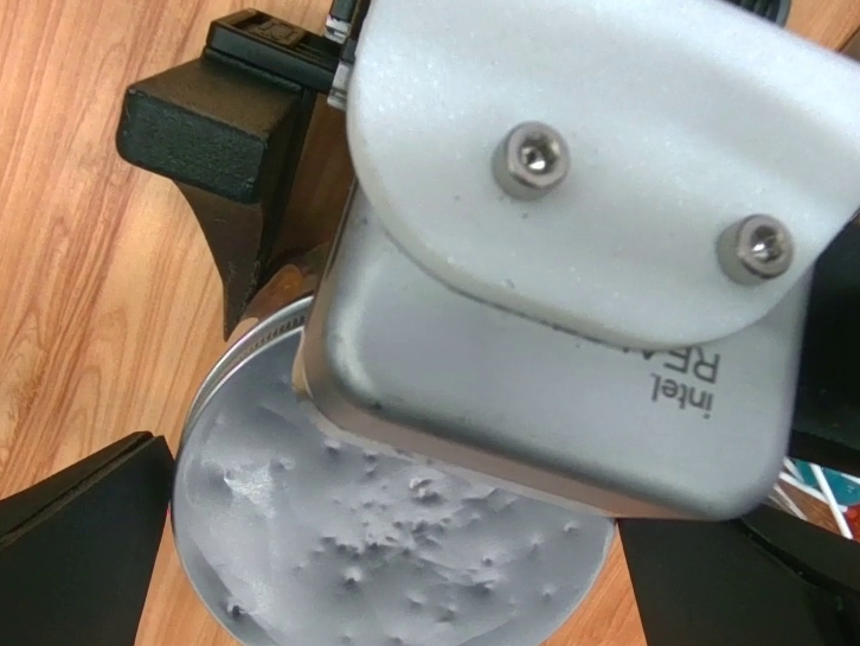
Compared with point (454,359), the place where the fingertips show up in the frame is lower.
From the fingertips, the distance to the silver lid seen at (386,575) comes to 0.022 meters.
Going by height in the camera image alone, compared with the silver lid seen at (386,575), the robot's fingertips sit higher.
